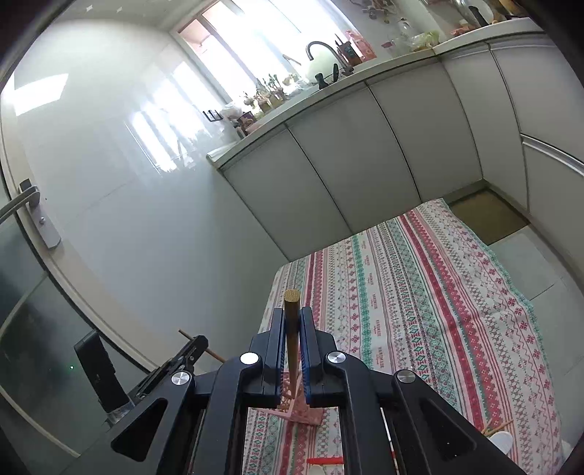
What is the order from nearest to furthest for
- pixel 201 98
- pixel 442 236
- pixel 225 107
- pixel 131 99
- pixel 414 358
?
pixel 414 358 → pixel 442 236 → pixel 131 99 → pixel 201 98 → pixel 225 107

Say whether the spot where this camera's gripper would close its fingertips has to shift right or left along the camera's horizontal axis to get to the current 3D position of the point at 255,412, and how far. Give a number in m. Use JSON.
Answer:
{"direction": "left", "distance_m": 0.080}

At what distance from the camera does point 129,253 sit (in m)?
0.515

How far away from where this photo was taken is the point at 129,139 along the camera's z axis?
0.590m

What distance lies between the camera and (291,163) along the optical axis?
97.9 centimetres

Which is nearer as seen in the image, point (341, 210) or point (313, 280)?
point (313, 280)

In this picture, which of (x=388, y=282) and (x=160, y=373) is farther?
(x=388, y=282)

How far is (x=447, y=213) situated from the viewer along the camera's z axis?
50.3 centimetres

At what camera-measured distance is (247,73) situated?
1.250 metres

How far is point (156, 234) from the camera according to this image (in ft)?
2.047

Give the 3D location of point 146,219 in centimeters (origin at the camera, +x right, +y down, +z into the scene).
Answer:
(-47.0, -11.8, 60.3)

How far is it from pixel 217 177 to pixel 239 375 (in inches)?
43.27

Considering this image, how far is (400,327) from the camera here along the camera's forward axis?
1.227 feet

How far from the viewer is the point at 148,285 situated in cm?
54.3

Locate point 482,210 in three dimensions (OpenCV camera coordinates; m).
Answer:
(0.930, -0.228, 0.795)

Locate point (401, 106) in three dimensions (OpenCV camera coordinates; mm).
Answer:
(468, -649, 727)

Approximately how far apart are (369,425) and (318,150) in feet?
3.365

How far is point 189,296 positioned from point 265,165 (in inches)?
26.87

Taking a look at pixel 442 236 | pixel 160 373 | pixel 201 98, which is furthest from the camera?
pixel 201 98

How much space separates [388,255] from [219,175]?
883 mm

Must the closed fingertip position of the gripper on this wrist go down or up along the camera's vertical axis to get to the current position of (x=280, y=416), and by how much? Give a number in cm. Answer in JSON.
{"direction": "down", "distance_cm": 19.8}

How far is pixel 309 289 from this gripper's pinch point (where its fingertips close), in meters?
0.502

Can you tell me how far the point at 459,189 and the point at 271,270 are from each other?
3.559ft

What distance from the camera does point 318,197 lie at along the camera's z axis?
3.488 ft

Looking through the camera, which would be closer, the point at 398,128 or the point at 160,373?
the point at 160,373

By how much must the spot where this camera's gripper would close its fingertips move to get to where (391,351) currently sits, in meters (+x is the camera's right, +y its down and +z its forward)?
(0.172, 0.130, 0.213)

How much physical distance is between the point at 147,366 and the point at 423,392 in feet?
1.588
